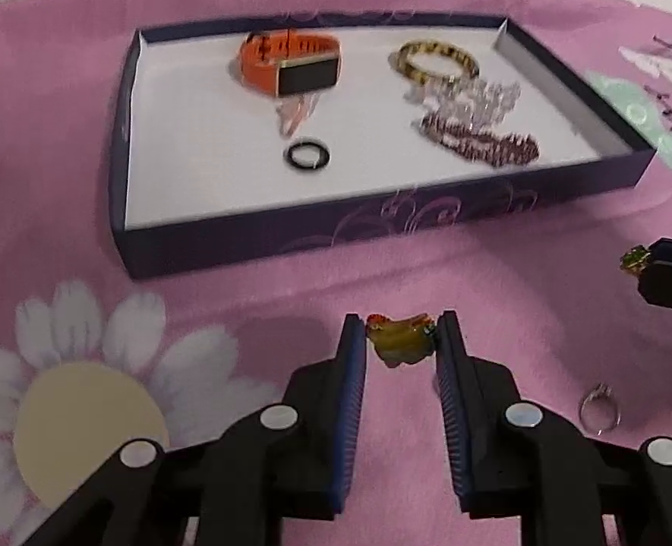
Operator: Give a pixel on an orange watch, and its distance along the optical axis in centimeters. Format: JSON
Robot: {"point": [292, 68], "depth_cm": 25.7}
